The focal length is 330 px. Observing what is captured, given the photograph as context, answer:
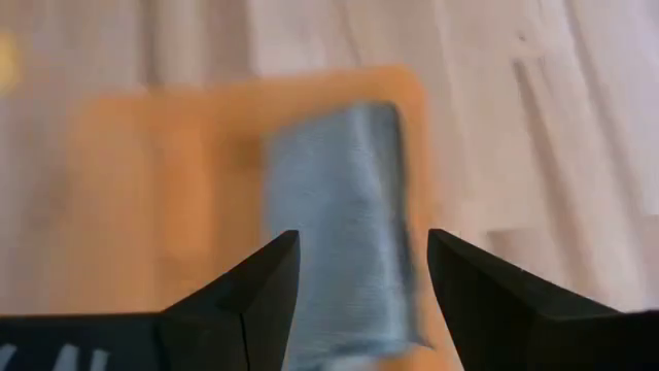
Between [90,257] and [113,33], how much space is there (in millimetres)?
171

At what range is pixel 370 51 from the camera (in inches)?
9.46

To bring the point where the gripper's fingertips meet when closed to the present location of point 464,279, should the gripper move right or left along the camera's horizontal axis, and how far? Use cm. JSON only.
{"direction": "right", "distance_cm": 2.1}

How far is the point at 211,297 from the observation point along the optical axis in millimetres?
64

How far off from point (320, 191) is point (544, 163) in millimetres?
150

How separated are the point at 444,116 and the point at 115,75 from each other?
246 mm

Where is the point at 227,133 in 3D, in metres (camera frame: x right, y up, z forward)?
(-0.076, 0.038, 0.238)

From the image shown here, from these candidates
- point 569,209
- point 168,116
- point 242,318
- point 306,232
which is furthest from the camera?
point 168,116

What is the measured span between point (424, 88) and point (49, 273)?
0.29m

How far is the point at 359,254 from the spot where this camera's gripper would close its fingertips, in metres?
0.07

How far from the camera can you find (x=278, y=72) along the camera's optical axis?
24.3 cm

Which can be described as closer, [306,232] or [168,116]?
[306,232]

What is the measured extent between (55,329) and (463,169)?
8.73 inches

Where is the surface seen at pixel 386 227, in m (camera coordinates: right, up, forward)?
(0.029, -0.022, 0.181)

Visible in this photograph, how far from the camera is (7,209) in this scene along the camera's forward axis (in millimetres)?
240

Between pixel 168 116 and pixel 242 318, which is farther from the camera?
pixel 168 116

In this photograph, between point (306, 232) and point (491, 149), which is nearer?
point (306, 232)

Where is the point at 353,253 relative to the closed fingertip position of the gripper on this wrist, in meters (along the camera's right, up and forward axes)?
(0.000, -0.017, 0.070)

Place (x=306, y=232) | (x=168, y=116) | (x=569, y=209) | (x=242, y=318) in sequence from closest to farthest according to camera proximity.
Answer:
(x=242, y=318) → (x=306, y=232) → (x=569, y=209) → (x=168, y=116)

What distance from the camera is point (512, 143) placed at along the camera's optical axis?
22.3 cm

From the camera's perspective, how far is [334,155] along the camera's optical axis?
191 mm

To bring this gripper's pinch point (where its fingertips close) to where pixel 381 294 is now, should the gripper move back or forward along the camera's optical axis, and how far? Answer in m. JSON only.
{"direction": "forward", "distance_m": 0.066}

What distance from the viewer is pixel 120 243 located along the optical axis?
0.23m

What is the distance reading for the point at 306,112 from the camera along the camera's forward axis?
237 millimetres

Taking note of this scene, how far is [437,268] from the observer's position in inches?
3.83

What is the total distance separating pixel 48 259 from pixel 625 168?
395mm

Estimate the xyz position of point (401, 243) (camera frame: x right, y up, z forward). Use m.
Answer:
(0.037, -0.031, 0.184)
